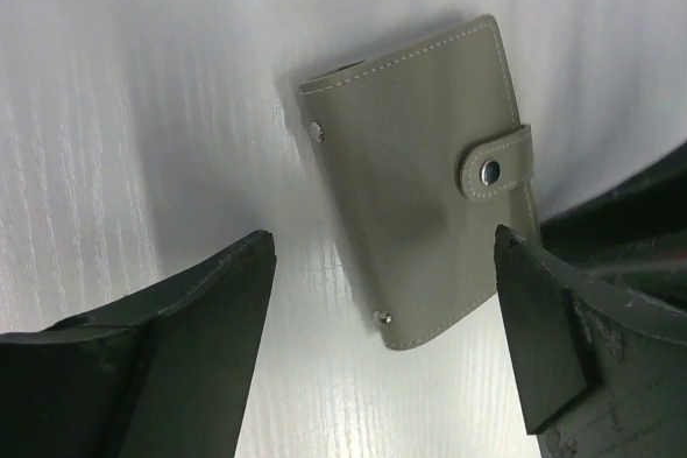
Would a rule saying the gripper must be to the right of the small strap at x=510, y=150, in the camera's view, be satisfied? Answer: no
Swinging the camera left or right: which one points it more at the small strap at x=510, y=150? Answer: right
